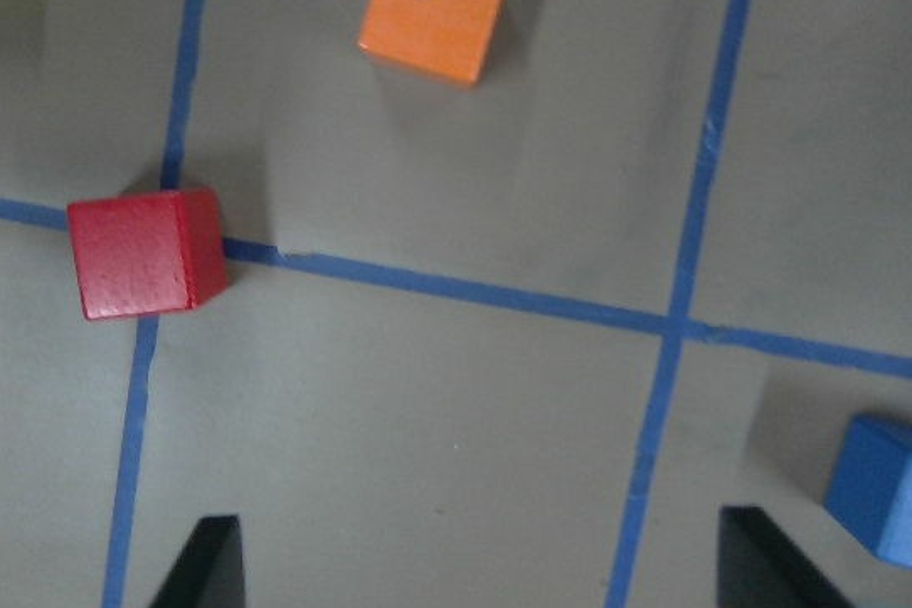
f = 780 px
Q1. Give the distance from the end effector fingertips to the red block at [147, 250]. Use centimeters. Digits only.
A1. 21.1

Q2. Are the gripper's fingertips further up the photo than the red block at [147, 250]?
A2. no

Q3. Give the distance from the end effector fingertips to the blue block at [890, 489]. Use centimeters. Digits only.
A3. 26.2

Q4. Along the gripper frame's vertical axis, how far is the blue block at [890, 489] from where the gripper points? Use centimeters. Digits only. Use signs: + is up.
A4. -6.5

